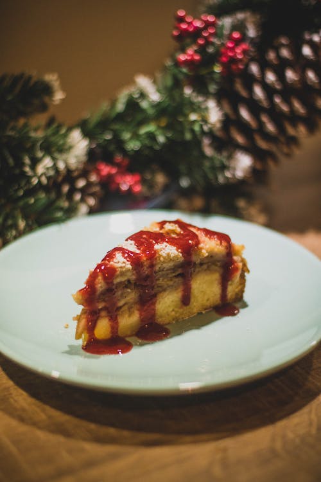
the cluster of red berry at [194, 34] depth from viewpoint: 59.1 cm
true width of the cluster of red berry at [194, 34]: 4.7 cm
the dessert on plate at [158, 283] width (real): 6.7 cm
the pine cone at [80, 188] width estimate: 4.3 cm
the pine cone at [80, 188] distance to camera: 61.3 cm
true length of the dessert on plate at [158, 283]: 12.6 cm
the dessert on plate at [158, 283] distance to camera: 49.7 cm
